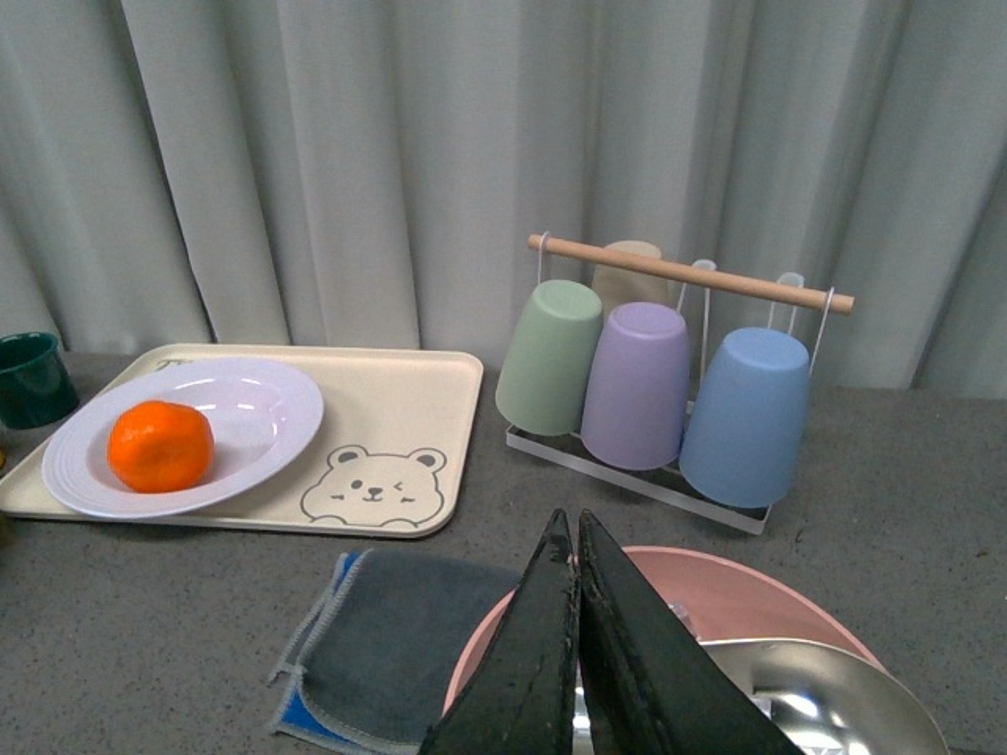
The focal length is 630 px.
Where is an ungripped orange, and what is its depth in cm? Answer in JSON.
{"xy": [162, 439], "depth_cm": 47.5}
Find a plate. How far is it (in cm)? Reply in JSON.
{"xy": [263, 408], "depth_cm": 61.2}
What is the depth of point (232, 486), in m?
0.477
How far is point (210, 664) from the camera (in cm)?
38.6
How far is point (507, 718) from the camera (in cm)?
6.1
